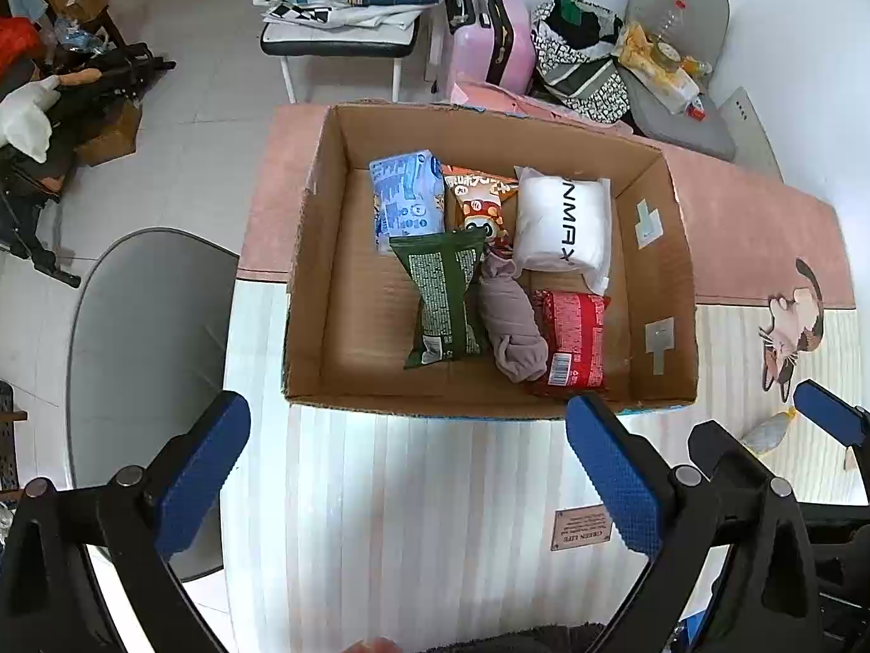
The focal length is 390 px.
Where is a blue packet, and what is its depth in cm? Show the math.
Location: (408, 182)
Endpoints: (374, 204), (443, 199)
Apparent size = sqrt((443 - 374)**2 + (204 - 199)**2) = 69 px
Physical size ~ 6.4 cm
Depth = focal length * physical size / apparent size = 390 * 6.4 / 69 = 36.2 cm
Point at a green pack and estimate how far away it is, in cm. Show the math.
Location: (440, 262)
Endpoints: (439, 233), (454, 359)
Apparent size = sqrt((454 - 439)**2 + (359 - 233)**2) = 127 px
Physical size ~ 10.7 cm
Depth = focal length * physical size / apparent size = 390 * 10.7 / 127 = 32.9 cm
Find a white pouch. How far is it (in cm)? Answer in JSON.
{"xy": [565, 217], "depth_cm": 33.0}
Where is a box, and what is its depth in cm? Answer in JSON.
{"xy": [118, 129], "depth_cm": 113.8}
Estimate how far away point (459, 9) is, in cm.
82.1
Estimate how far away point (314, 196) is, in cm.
29.8
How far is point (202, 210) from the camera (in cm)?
116.6
